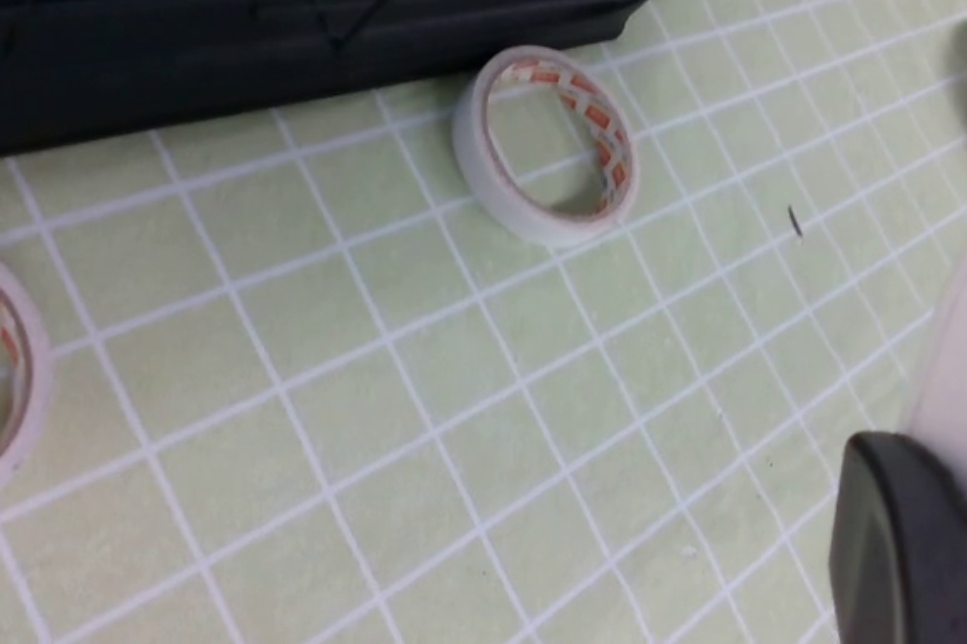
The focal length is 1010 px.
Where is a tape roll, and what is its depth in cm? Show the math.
Pixel: (519, 66)
Edge pixels: (475, 79), (619, 223)
Span in the image = sqrt((619 - 475)^2 + (223 - 79)^2) = 204 px
Real span: about 9.1 cm
Depth = focal length * real span / span in the image = 1010 * 9.1 / 204 = 45.1 cm
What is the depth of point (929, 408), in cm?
10.4
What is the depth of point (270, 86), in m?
0.378
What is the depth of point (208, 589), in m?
0.319
